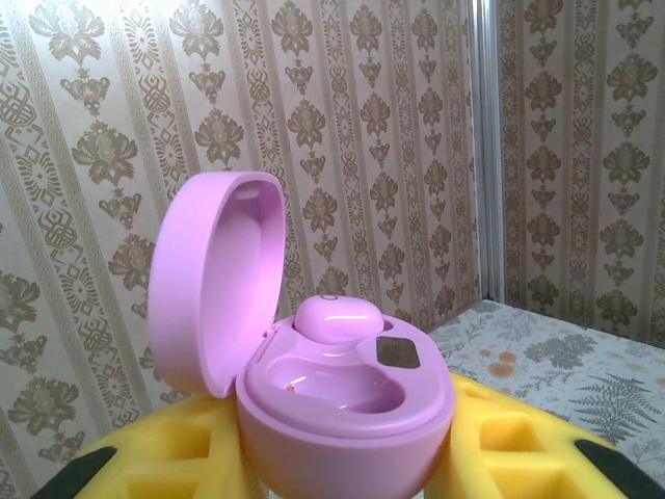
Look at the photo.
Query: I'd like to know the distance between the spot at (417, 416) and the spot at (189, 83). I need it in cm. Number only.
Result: 55.1
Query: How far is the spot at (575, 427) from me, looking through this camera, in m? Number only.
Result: 0.065
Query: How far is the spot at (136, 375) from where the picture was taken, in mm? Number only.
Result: 532
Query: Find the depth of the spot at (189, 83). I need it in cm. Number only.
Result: 51.5
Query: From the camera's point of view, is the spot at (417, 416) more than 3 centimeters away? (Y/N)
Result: Y
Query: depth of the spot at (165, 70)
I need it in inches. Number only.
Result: 19.5
